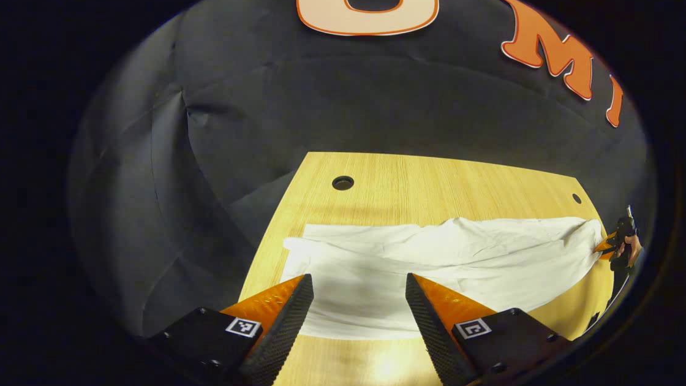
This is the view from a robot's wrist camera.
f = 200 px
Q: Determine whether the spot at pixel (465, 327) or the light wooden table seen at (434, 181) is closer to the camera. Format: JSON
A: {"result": "spot at pixel (465, 327)"}
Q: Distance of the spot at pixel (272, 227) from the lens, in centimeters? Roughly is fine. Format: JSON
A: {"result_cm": 41}
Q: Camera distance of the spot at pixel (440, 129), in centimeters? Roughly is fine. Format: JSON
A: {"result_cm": 47}
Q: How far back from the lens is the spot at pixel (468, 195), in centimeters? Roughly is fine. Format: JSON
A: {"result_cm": 44}
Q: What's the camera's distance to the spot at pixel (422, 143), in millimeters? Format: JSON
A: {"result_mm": 529}
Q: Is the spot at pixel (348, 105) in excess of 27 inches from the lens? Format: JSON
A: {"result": false}
